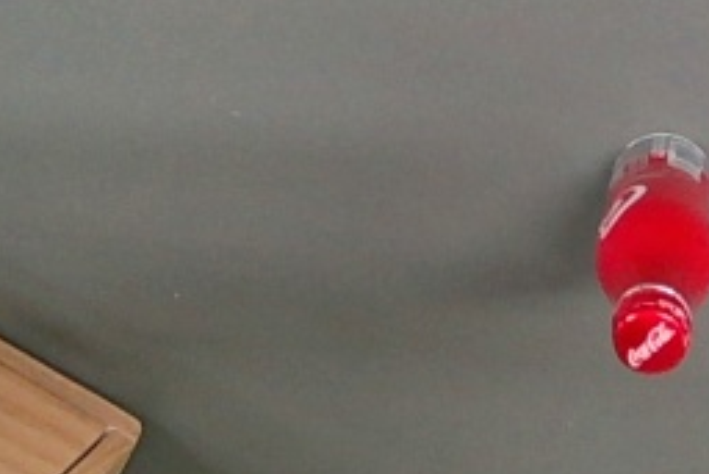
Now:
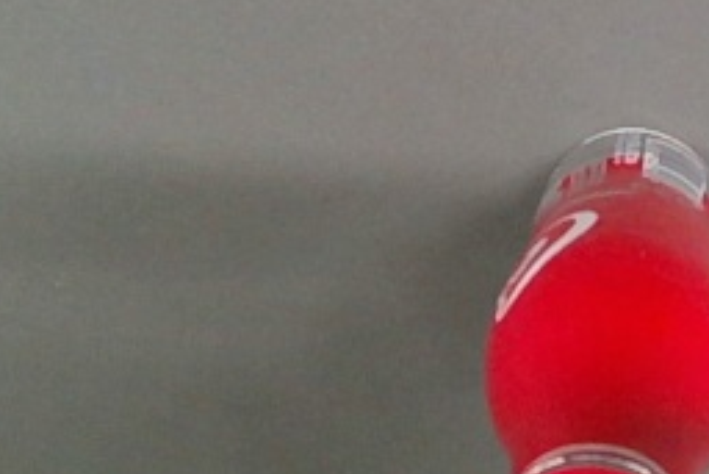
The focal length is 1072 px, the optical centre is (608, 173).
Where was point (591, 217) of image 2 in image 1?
[643, 189]
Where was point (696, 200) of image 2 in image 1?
[696, 177]
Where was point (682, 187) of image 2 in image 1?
[689, 169]
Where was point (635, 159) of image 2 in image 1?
[663, 154]
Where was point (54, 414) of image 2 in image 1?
[322, 304]
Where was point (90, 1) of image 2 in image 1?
[349, 66]
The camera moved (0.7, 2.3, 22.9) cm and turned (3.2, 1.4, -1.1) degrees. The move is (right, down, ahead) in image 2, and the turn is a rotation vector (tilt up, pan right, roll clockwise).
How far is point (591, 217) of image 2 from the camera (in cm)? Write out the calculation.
In image 1: (643, 189)
Lens distortion: small
With the camera's turn undone = (643, 189) rotated by (-3.2, -1.4, 1.1) degrees = (616, 249)
Disparity in y = 249 - 217 = 32 px
Pixels from centre = 249 - 173 = 76 px
Depth = (focal length × move down - pixels from centre × move ahead) / disparity = (1072 × 2.3 - 76 × 22.9) / 32 = (2465.6 - 1740.4) / 32 = 725.2 / 32 = 22.7 cm
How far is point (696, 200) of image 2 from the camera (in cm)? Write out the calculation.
In image 1: (696, 177)
Lens distortion: small
With the camera's turn undone = (696, 177) rotated by (-3.2, -1.4, 1.1) degrees = (669, 238)
Disparity in y = 238 - 200 = 38 px
Pixels from centre = 238 - 173 = 65 px
Depth = (focal length × move down - pixels from centre × move ahead) / disparity = (1072 × 2.3 - 65 × 22.9) / 38 = (2465.6 - 1488.5) / 38 = 977.1 / 38 = 25.7 cm
